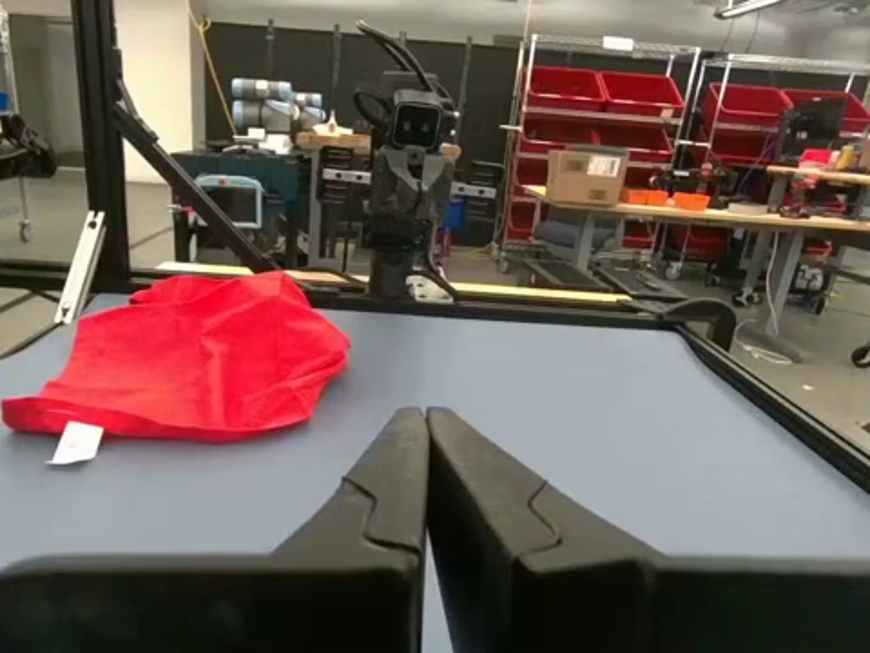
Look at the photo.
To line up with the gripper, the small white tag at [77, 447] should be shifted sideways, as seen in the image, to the right.
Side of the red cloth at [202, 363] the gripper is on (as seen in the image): right
